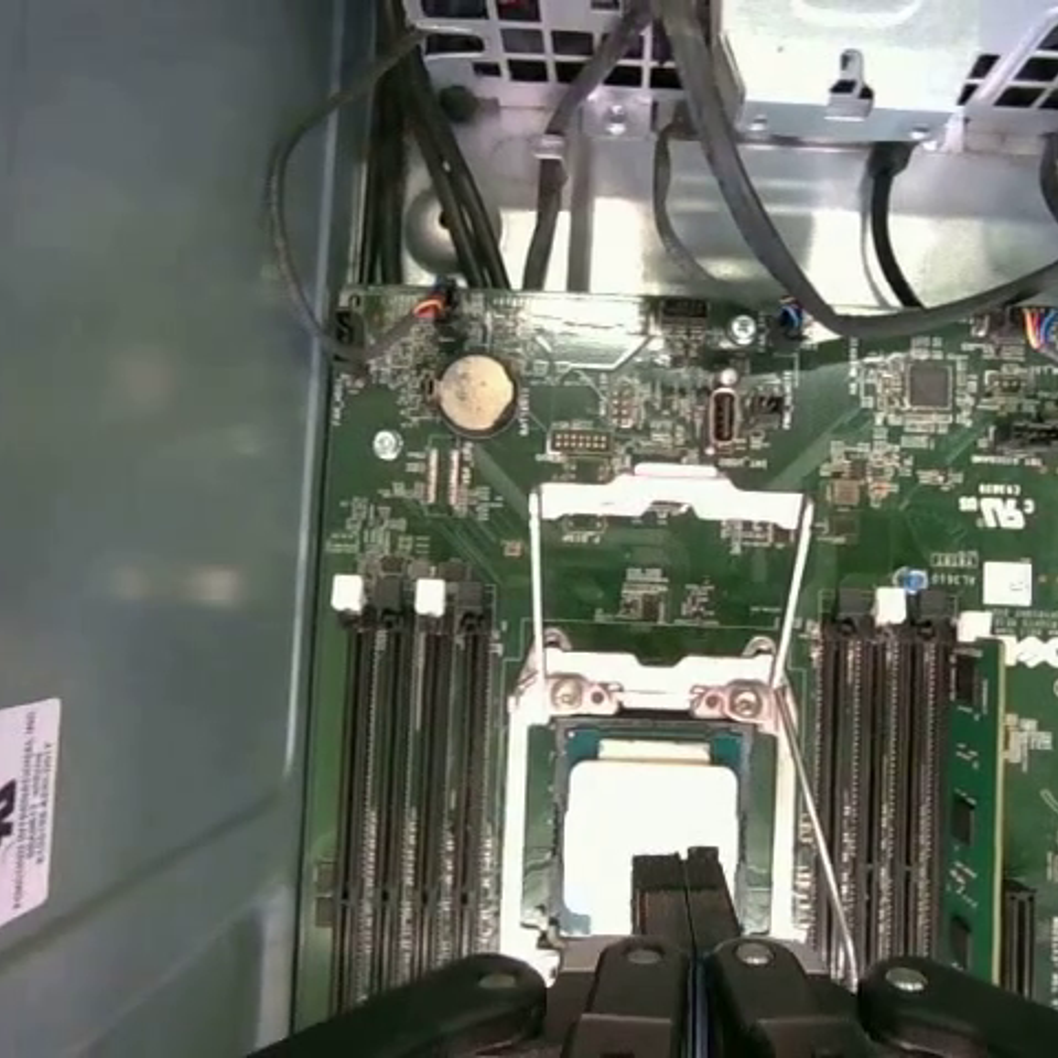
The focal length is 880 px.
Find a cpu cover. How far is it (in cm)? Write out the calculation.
Position in the image: (671, 486)
Edge pixels: (543, 490), (801, 501)
Size in pixels = √((801 - 543)² + (501 - 490)²) = 258 px
True size ≈ 6.8 cm
Distance from the camera = focal length · true size / size in pixels = 880 · 6.8 / 258 = 23.2 cm
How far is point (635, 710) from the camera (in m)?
0.228
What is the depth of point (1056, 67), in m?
0.231
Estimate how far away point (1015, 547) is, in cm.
23.7
